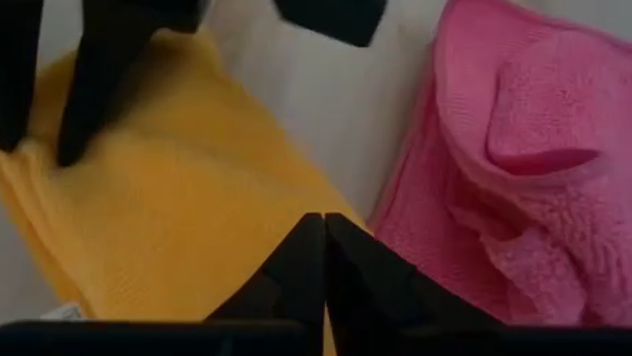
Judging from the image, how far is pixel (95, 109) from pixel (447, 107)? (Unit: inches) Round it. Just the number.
5
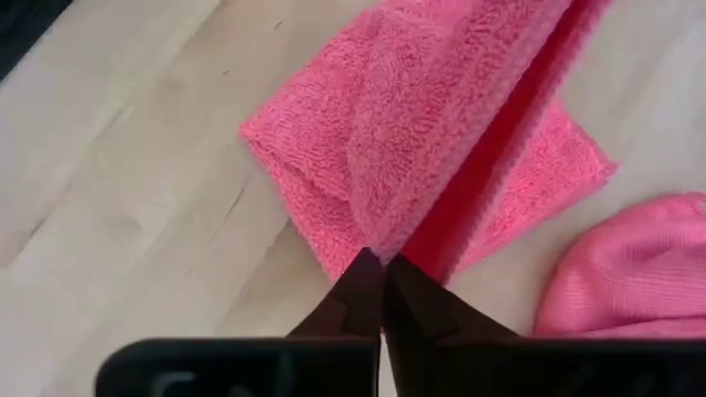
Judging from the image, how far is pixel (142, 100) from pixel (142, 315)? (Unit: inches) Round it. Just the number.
4
